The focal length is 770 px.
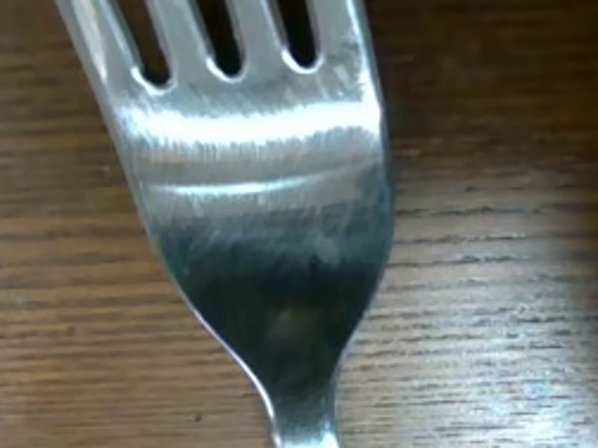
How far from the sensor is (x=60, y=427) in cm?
10.0

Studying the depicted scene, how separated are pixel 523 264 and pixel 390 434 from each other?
0.029 m

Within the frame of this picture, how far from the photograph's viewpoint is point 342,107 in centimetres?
7.4

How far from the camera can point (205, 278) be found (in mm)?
84

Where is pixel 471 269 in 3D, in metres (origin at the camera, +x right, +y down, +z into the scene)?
(0.019, 0.005, 0.084)

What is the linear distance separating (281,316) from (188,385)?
18 mm

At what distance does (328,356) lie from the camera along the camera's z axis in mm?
89

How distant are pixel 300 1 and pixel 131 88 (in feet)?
0.059

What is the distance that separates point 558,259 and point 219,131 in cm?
3.9

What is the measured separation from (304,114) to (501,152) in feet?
0.068

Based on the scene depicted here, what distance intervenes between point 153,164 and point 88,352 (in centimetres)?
2.8

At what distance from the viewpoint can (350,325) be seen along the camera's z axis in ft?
0.284

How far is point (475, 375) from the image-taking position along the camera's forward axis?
92 millimetres

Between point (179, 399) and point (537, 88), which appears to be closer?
point (537, 88)

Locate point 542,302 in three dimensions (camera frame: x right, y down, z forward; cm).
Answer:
(2.8, 0.9, 8.6)

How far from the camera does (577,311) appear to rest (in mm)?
87

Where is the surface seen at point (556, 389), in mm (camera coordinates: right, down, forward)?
(31, 20, 92)

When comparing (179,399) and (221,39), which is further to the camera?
(179,399)

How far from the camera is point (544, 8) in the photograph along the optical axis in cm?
7.0

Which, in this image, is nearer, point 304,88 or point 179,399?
point 304,88

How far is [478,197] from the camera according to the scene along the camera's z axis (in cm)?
8.0
